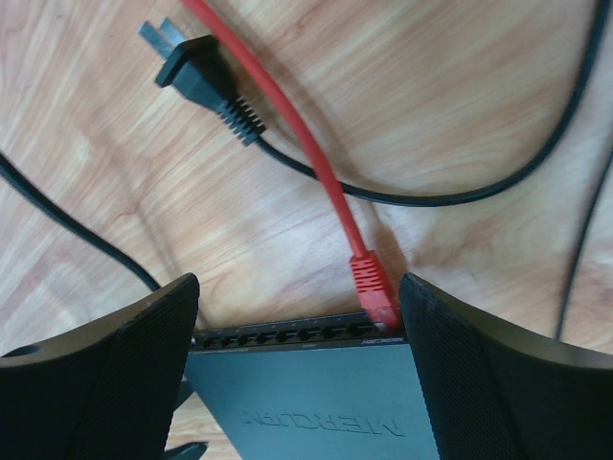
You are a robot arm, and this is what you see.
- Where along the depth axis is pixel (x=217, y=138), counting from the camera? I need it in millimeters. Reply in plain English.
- The estimated depth of pixel (x=217, y=138) from the camera is 168 millimeters.
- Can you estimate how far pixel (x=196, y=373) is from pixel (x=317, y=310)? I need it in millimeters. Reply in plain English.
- Measured point to point, pixel (x=317, y=310) and pixel (x=196, y=373) are 94 millimeters apart.
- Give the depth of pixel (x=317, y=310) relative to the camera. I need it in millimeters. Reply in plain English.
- Pixel (x=317, y=310) is at a depth of 191 millimeters.
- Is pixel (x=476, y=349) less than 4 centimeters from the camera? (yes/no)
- No
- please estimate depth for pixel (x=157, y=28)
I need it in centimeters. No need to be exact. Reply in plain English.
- Pixel (x=157, y=28) sits 15 centimeters from the camera.
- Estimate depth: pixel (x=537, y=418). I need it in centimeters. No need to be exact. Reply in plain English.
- Along the camera's viewing axis, pixel (x=537, y=418) is 6 centimeters out.
